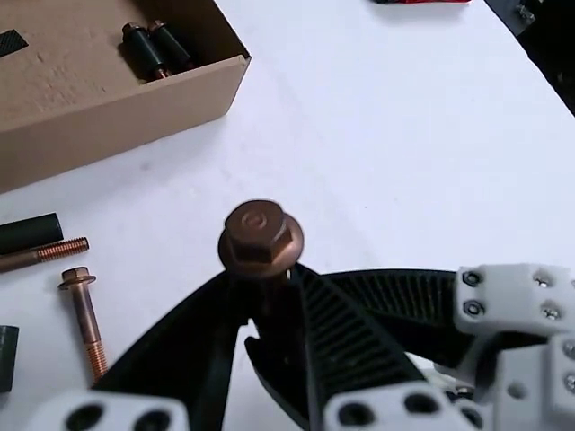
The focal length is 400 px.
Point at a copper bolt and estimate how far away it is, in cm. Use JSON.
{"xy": [260, 236], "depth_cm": 10.1}
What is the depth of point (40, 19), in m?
0.310
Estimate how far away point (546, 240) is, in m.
0.420
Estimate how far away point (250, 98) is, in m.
0.357
